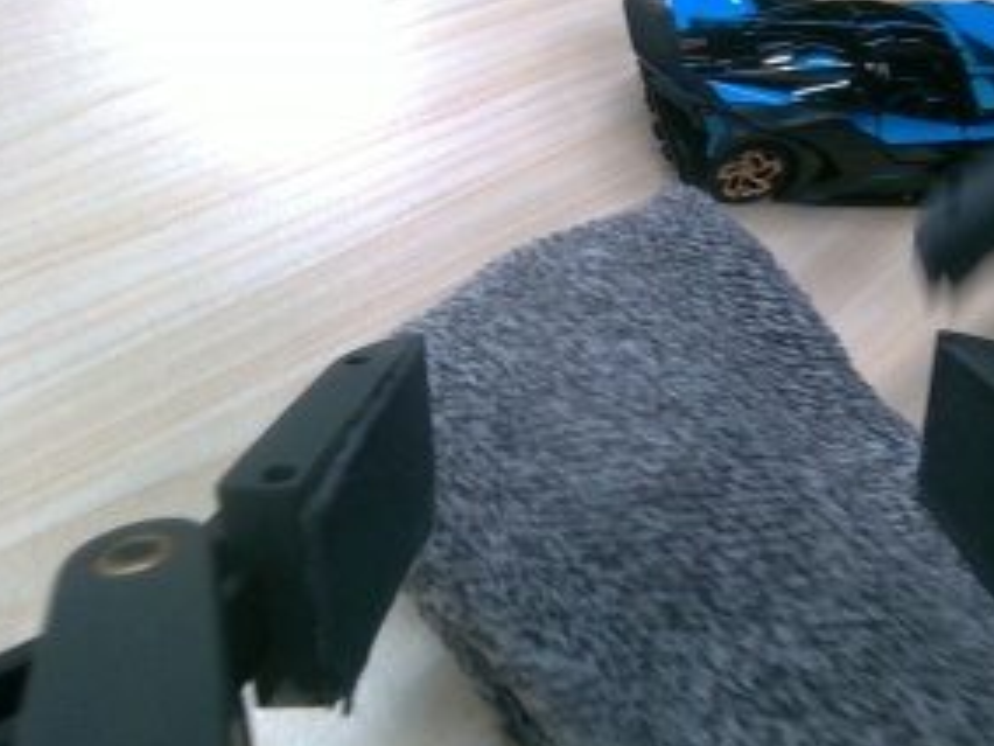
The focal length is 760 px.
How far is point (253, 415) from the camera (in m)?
0.153
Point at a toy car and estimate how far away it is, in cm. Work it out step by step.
Position in the image: (820, 99)
Endpoints: (833, 201), (868, 1)
Size in pixels = √((868 − 833)² + (201 − 1)²) = 203 px
Real size ≈ 5.7 cm
Distance = focal length × real size ÷ size in pixels = 760 × 5.7 ÷ 203 = 21.3 cm
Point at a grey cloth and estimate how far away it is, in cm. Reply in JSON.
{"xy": [694, 590], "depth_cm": 12.5}
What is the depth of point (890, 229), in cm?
21.1
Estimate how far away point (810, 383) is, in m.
0.163
